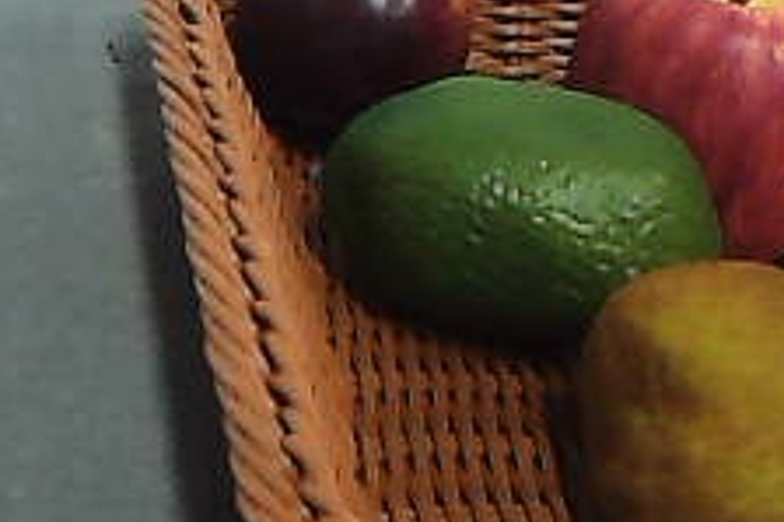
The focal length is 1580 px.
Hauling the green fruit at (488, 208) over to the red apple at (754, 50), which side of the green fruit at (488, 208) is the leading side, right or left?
right

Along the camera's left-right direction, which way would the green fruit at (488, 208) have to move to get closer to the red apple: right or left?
right

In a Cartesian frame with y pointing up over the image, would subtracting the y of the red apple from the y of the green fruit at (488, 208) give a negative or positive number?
negative

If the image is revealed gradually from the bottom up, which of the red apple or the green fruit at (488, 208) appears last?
the red apple

